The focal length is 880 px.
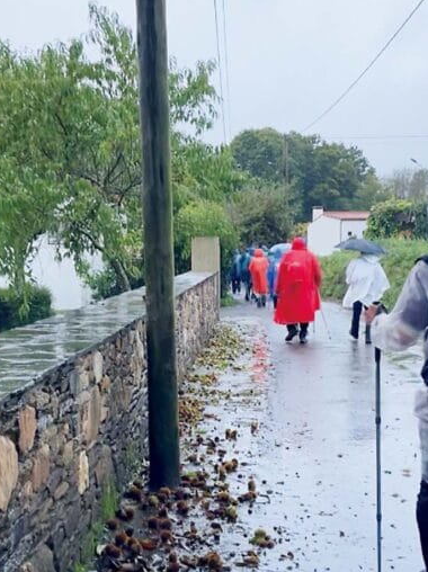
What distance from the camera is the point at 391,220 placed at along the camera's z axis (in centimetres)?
3473

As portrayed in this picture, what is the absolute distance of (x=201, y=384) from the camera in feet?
33.5

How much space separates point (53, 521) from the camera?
12.2 ft

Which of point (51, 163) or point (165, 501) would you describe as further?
point (51, 163)

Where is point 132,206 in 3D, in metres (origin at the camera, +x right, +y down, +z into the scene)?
(-1.54, -1.49, 16.55)

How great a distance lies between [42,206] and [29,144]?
4.09 feet

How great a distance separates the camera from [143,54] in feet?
18.3

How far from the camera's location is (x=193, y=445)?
7.02 m

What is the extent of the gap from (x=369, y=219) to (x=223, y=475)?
106 ft

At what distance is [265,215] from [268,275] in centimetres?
1655

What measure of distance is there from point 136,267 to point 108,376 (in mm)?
12606

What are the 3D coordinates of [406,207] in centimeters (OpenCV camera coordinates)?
(755, -307, 3478)

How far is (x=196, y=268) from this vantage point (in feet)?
67.2

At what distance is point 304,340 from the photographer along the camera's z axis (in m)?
14.4

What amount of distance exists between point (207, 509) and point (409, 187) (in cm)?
7224

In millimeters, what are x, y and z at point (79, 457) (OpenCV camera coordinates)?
(-654, 835, 4255)

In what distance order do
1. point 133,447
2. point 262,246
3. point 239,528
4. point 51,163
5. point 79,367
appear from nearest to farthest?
1. point 79,367
2. point 239,528
3. point 133,447
4. point 51,163
5. point 262,246

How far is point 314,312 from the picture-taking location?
14.3 metres

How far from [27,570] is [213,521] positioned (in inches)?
80.0

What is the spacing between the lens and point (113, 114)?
51.6 feet

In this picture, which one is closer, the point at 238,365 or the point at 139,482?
the point at 139,482

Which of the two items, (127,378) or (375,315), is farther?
(127,378)

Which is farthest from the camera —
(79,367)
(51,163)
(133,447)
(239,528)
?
(51,163)
